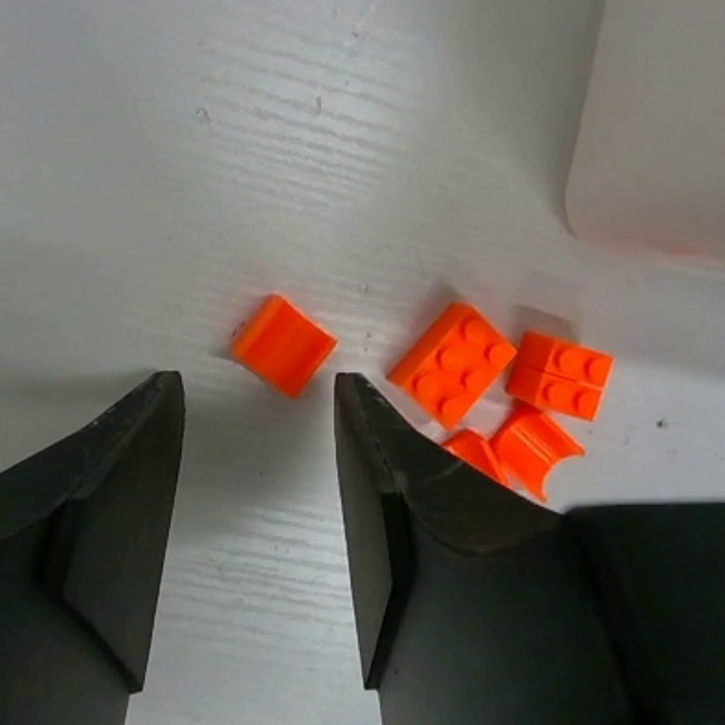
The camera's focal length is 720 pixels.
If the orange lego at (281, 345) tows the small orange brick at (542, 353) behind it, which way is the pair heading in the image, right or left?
left
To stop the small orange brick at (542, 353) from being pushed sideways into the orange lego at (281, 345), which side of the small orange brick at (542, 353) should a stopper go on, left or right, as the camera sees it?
left
